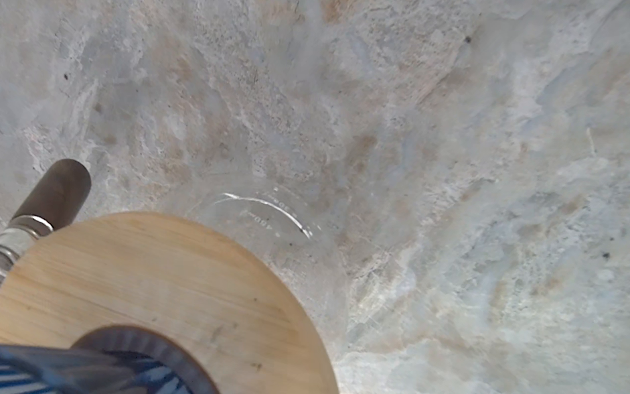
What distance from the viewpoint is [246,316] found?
11.2cm

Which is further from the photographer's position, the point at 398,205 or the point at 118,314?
the point at 398,205

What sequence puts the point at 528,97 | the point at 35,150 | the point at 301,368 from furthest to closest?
the point at 35,150 > the point at 528,97 > the point at 301,368

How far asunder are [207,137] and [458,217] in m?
0.128

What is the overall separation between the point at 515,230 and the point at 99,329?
180 mm

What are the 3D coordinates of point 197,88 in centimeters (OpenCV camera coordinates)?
(-6.2, -5.1, 23.3)

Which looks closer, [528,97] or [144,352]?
[144,352]

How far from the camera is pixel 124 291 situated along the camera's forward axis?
0.117 metres

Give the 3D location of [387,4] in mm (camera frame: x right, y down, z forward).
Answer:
(28, -76, 217)

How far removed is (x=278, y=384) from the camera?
0.369 feet

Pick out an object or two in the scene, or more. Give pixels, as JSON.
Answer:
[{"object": "glass pot", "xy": [270, 216]}]

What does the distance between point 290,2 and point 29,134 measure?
168 mm

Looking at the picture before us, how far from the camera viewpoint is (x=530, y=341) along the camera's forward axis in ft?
0.732

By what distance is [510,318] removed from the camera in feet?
0.733

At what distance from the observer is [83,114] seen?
0.245 metres

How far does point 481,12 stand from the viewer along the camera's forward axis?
0.212 metres

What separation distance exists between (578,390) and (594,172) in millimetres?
92

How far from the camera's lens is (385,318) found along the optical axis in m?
0.232
